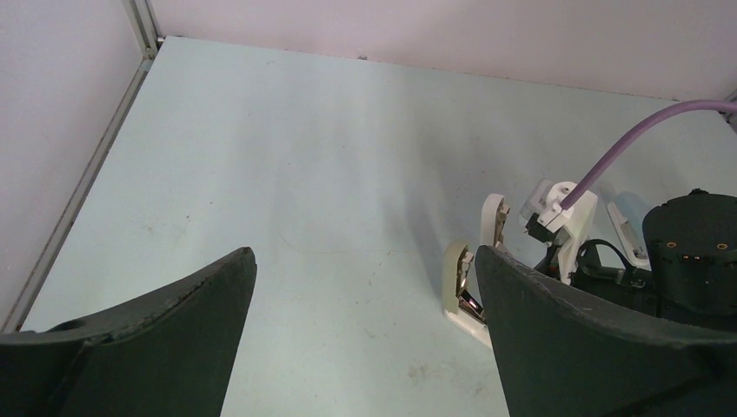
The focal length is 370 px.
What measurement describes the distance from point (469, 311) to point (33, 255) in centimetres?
50.4

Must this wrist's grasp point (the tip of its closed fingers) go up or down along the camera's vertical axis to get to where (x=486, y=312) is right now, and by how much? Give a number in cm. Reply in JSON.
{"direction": "down", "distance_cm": 2.0}

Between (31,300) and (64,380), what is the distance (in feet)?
1.600

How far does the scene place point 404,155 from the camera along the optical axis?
1.850 ft

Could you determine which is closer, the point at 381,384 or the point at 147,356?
the point at 147,356

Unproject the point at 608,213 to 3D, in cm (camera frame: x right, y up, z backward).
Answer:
(36.1, -0.6, -56.3)

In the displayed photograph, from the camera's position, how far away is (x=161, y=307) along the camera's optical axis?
8.6cm

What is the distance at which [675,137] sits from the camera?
2.313 feet

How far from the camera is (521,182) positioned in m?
0.571

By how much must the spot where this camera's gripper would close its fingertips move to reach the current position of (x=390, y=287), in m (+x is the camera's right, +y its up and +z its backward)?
(0.025, -0.074, -0.292)

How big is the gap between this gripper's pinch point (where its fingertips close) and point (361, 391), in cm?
27.9

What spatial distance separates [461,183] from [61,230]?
1.740ft

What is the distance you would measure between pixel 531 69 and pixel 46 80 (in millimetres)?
756

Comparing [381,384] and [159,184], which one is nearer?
[381,384]

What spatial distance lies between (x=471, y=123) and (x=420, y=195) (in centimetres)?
19.1

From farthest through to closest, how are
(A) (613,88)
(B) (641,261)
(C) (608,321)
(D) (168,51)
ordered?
1. (A) (613,88)
2. (D) (168,51)
3. (B) (641,261)
4. (C) (608,321)

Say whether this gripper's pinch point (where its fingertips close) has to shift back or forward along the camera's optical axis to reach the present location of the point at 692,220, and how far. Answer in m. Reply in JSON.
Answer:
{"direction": "forward", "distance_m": 0.078}

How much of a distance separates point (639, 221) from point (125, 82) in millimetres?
806

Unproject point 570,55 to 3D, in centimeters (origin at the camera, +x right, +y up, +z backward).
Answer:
(37.4, 29.0, -69.5)

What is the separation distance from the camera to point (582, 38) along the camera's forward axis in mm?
668

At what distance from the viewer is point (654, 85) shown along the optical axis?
0.761 metres

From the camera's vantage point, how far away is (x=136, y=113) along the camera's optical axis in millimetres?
528

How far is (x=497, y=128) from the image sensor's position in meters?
0.635

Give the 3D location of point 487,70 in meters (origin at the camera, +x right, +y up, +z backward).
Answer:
(0.223, 0.267, -0.717)

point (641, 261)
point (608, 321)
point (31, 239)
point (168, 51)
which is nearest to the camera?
point (608, 321)

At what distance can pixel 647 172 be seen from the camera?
2.082 ft

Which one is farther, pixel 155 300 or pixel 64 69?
pixel 64 69
